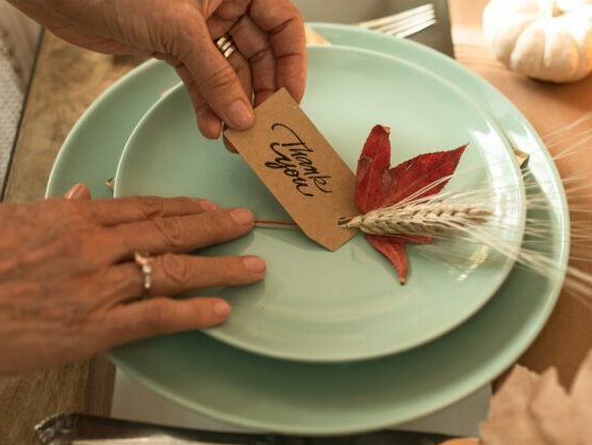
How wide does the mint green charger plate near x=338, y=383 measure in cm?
24.2 centimetres
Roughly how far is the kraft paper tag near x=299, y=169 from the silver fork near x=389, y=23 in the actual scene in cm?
19.2 centimetres
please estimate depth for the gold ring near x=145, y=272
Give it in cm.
55.3 centimetres
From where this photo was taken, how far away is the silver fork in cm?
75.2 centimetres
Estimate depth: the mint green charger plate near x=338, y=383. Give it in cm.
55.3 centimetres
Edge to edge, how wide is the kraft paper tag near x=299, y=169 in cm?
3.8 centimetres
